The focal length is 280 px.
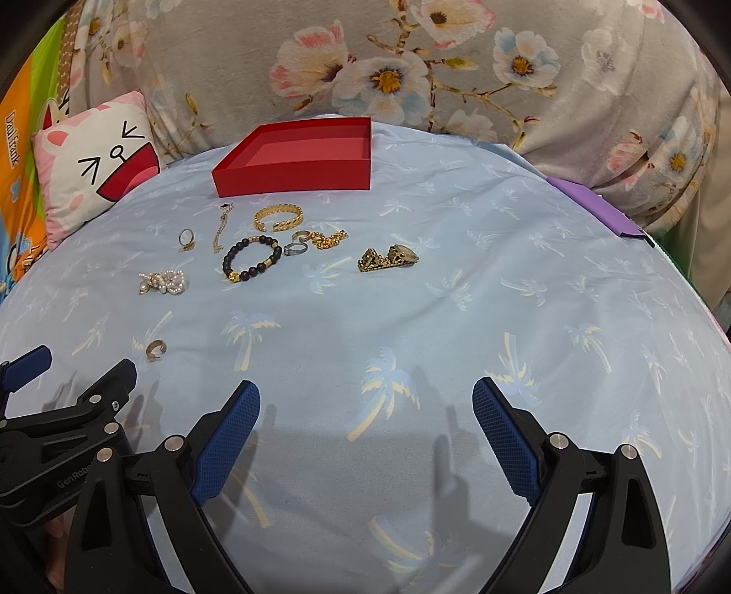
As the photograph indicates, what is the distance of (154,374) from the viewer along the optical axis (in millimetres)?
150

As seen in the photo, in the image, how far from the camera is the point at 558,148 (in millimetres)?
489

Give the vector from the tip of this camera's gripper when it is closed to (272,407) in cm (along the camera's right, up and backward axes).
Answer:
(-5.3, -1.9, -1.4)

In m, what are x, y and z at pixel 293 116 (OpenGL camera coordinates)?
(-0.173, 0.448, -0.540)

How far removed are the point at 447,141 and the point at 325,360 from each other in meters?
0.547

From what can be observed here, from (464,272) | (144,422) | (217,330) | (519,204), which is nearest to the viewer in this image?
(144,422)

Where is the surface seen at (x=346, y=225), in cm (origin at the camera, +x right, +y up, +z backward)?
(-2.3, 8.8, -29.8)

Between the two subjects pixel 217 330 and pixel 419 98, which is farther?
pixel 419 98

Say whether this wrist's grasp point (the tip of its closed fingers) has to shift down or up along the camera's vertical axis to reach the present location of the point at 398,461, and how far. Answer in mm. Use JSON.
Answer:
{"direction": "down", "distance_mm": 40}

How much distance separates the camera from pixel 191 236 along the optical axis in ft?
0.943

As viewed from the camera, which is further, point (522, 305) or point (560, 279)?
point (560, 279)

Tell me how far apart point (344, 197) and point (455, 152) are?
288 mm

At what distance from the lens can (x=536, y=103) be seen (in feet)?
1.437

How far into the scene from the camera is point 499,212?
13.82 inches

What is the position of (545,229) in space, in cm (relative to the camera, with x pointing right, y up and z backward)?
(24.9, 10.8, -32.8)

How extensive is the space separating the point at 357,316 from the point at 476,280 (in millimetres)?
110

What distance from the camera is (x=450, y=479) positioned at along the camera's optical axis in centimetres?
11.6

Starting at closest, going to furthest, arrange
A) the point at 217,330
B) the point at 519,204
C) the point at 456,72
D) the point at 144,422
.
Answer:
1. the point at 144,422
2. the point at 217,330
3. the point at 519,204
4. the point at 456,72

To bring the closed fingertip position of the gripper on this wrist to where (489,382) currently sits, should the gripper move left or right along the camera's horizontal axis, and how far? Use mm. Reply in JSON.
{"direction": "right", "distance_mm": 48}

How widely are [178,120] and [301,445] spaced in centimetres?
80.9

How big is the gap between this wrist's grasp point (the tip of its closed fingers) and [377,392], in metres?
0.027

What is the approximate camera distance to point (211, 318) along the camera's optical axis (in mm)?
191

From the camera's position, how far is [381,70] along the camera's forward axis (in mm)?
443

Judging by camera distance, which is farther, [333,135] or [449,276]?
[333,135]

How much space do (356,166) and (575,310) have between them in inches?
12.45

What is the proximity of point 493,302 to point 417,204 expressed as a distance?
192mm

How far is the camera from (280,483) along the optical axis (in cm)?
11.3
